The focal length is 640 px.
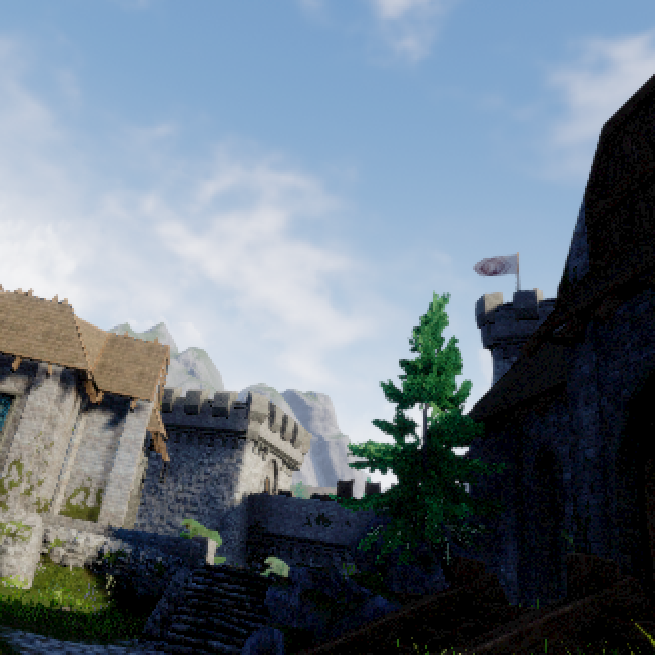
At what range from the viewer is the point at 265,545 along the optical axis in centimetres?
4723

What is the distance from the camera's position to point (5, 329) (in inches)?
1001

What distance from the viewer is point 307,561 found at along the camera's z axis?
45.6 metres

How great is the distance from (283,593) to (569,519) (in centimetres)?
776

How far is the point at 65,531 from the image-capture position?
80.4 feet

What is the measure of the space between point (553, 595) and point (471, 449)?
6.40 metres

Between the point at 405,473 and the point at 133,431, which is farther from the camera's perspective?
the point at 133,431

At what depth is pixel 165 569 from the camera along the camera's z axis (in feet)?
71.9

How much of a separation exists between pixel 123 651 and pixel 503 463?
453 inches

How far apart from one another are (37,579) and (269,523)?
25.5m

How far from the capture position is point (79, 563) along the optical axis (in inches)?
939

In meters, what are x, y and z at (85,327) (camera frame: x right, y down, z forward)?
(-11.62, -0.04, 29.47)

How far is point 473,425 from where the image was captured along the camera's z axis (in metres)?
20.9

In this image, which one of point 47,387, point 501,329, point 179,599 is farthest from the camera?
point 501,329

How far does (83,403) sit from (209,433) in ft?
73.4

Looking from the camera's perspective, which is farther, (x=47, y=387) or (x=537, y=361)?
(x=47, y=387)

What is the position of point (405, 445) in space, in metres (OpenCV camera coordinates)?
(2.19, 3.44, 20.64)

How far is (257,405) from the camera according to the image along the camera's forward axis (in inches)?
1925

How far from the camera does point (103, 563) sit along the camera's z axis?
23674 millimetres

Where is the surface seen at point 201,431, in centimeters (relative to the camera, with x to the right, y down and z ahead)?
(-997, 774, 4972)

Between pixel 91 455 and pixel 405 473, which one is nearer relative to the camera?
pixel 405 473

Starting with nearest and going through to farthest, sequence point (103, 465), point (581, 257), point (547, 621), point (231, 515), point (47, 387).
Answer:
point (547, 621) → point (581, 257) → point (47, 387) → point (103, 465) → point (231, 515)

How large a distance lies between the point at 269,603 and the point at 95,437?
15205mm
